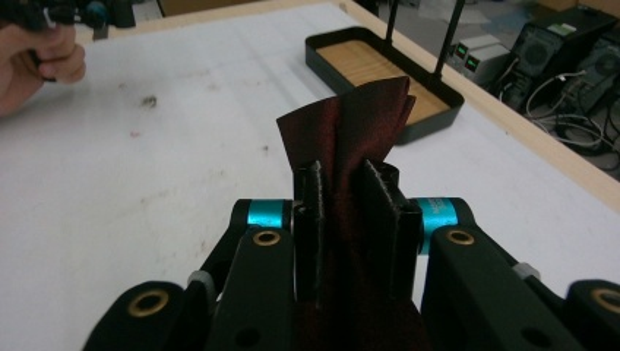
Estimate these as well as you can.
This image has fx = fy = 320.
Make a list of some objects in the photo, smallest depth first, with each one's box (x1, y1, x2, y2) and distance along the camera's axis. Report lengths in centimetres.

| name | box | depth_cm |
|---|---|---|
| black tray basket | [306, 0, 464, 145] | 36.6 |
| black electronic device | [500, 6, 617, 111] | 123.5 |
| black electronic device | [557, 28, 620, 116] | 128.1 |
| white power supply box | [462, 44, 510, 85] | 148.3 |
| white power supply box | [447, 35, 500, 72] | 156.3 |

